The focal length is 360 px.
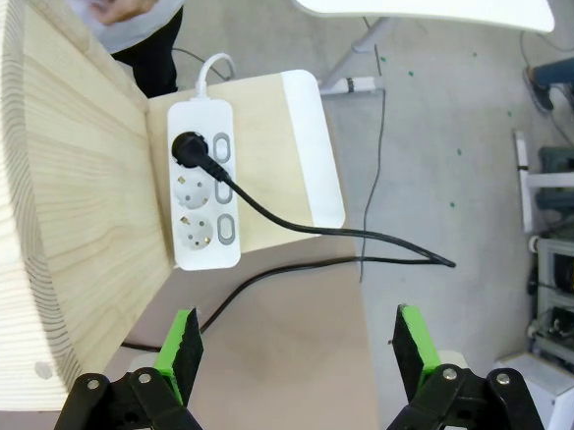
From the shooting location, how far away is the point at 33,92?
12.4 centimetres

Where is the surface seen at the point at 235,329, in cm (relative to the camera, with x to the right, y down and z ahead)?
(-7.0, 15.4, 46.1)

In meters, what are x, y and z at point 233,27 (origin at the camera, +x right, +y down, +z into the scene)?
(-0.218, -0.761, 1.306)

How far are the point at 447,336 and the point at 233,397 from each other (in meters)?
1.39

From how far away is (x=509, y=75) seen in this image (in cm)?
153.5

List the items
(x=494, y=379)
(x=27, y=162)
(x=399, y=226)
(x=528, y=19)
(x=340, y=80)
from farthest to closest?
(x=399, y=226)
(x=340, y=80)
(x=528, y=19)
(x=27, y=162)
(x=494, y=379)

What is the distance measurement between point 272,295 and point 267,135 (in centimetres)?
20.8

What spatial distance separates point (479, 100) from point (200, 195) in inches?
64.02

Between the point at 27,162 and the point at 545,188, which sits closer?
the point at 27,162

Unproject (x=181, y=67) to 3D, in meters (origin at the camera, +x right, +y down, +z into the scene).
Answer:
(-0.415, -0.582, 1.282)

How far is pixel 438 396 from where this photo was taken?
80 mm

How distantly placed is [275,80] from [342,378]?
421mm

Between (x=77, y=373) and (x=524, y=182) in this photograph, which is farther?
(x=524, y=182)

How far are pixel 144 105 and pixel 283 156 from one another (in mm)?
169

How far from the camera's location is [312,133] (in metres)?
0.41

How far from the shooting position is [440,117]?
1.47m

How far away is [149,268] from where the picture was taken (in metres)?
0.29

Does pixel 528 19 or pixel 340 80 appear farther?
pixel 340 80

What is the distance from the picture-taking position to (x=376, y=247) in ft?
4.72

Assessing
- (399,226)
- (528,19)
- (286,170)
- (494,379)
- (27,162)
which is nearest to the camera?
(494,379)

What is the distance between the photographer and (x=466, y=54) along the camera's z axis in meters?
1.48

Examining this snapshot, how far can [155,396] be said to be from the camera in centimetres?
8.3

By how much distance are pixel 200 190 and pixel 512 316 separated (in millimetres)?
1873
